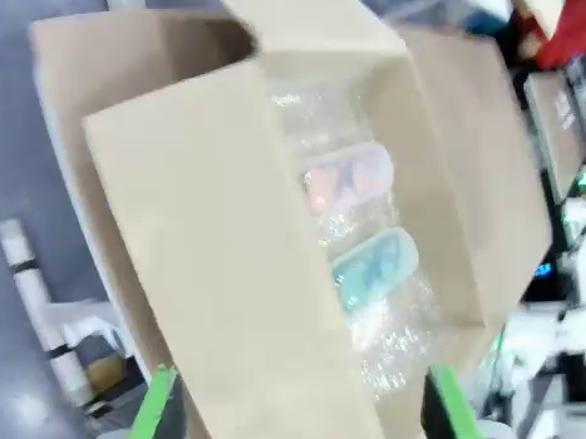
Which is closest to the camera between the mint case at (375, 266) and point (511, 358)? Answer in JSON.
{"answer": "mint case at (375, 266)"}

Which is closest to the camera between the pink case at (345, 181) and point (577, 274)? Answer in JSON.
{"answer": "pink case at (345, 181)"}

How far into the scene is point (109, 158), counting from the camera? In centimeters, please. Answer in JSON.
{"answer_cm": 26.9}

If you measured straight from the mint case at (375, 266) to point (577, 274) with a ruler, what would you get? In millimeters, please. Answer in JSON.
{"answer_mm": 2101}

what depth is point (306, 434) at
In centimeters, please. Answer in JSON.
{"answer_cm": 32.3}

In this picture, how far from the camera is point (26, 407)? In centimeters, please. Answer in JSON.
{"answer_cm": 98.9}

